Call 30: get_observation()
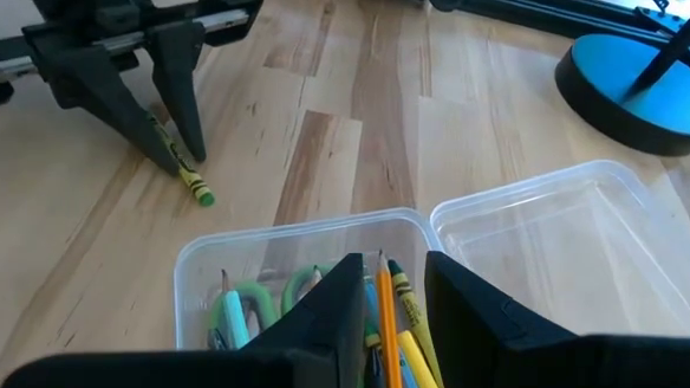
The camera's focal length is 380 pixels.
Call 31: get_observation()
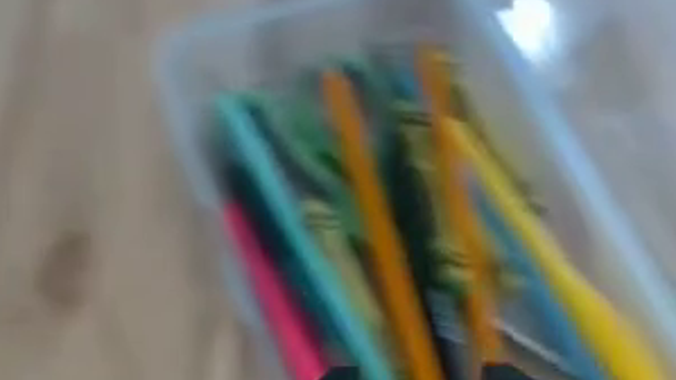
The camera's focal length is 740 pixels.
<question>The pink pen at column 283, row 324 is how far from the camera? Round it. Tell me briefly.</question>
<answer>Around 24 centimetres.</answer>
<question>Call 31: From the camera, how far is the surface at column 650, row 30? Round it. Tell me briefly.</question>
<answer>Maybe 33 centimetres.</answer>
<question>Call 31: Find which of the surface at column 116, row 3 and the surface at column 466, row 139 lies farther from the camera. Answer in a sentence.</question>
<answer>That would be the surface at column 116, row 3.</answer>
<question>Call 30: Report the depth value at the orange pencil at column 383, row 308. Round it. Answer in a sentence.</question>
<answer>Its depth is about 18 centimetres.</answer>
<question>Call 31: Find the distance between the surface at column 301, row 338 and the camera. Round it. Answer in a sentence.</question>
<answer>The depth is 24 centimetres.</answer>
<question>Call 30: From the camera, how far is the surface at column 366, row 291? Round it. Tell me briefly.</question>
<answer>Estimated at 19 centimetres.</answer>
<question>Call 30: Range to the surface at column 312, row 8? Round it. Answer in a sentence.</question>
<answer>The surface at column 312, row 8 sits about 38 centimetres away.</answer>
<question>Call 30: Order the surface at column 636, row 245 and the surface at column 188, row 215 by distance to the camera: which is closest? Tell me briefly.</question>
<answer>The surface at column 188, row 215, I think.</answer>
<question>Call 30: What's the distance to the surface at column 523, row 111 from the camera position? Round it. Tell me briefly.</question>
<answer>Looks like 34 centimetres.</answer>
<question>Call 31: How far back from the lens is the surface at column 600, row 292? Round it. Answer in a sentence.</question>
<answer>It's 26 centimetres away.</answer>
